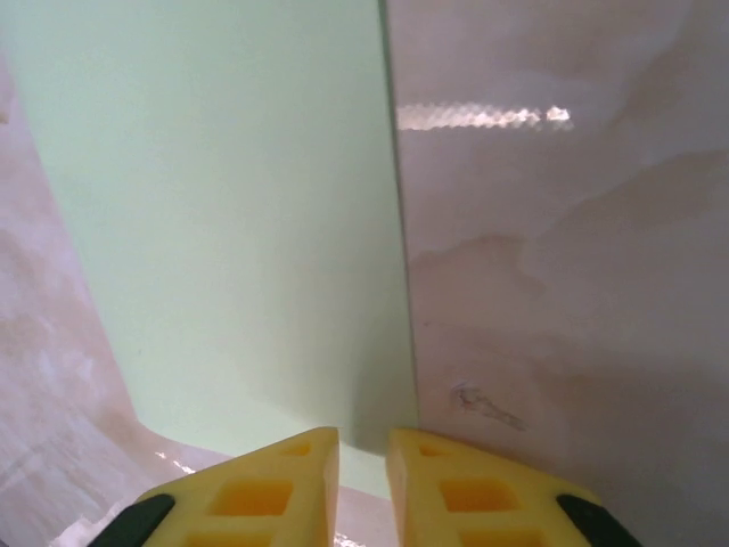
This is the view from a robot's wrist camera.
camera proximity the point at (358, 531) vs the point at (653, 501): the point at (653, 501)
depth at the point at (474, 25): 0.058 m
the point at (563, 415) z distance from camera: 0.071 m
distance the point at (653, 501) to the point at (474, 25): 0.075 m
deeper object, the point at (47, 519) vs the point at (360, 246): the point at (47, 519)
